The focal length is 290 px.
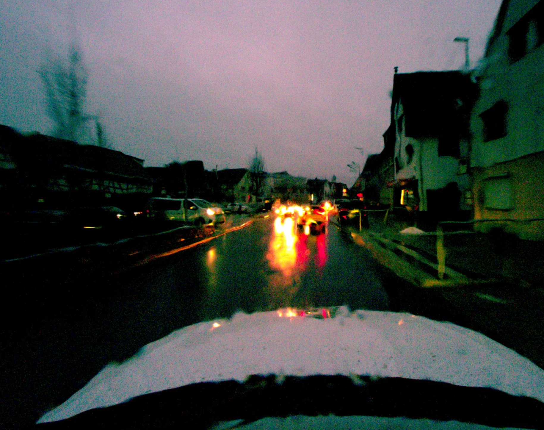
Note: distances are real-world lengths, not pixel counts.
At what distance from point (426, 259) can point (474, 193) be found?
7785 millimetres

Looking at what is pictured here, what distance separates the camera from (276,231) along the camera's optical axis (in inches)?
637

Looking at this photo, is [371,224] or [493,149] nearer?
[493,149]

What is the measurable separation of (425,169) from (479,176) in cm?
569

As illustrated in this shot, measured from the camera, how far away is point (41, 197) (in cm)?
3308

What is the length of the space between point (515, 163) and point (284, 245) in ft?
28.3

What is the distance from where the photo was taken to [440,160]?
53.9ft

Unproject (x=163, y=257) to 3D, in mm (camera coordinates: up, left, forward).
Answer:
(-1290, 3249, 9614)

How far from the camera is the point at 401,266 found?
5.91 m

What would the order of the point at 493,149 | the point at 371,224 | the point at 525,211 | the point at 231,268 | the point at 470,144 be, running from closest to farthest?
the point at 231,268, the point at 525,211, the point at 493,149, the point at 470,144, the point at 371,224

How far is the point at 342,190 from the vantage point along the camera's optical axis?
4659 cm

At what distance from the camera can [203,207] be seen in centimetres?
2052

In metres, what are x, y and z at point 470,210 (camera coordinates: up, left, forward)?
(0.18, -8.61, 11.35)

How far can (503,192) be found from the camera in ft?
31.6

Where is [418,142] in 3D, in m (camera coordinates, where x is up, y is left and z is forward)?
(4.46, -9.24, 16.75)

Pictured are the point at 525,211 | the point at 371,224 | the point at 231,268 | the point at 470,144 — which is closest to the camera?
the point at 231,268

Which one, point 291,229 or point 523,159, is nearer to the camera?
point 523,159

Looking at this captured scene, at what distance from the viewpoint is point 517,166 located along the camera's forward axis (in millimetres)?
8846

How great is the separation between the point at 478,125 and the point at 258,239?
10.6 metres

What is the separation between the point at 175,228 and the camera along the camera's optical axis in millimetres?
12732

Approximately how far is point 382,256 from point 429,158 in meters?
12.0

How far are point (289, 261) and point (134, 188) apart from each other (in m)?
46.1

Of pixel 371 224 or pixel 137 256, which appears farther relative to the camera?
pixel 371 224
